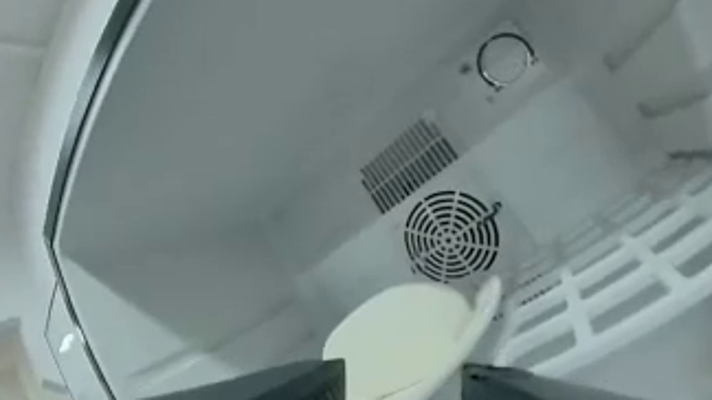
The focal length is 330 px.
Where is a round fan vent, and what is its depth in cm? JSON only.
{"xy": [449, 231], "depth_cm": 26.7}
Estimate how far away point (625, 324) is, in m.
0.088
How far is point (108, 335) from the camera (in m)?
0.176
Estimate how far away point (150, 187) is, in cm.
18.9
